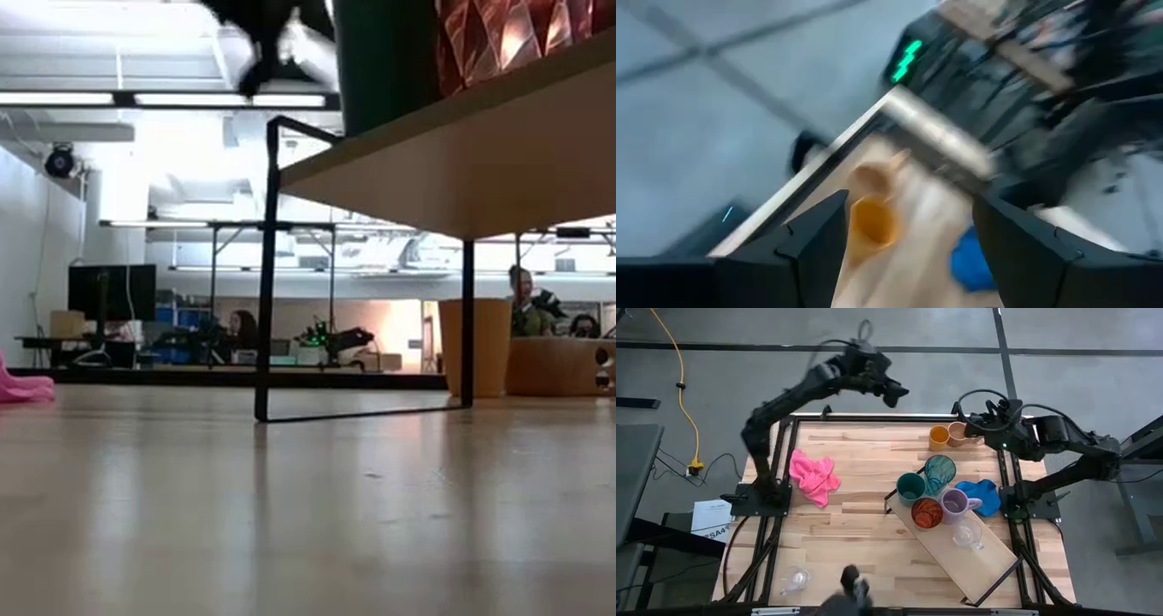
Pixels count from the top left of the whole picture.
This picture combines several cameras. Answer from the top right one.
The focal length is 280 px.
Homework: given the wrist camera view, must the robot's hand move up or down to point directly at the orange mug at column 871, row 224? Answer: down
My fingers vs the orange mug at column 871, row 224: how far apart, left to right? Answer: left 40 mm
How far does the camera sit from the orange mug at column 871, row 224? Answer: approximately 415 mm
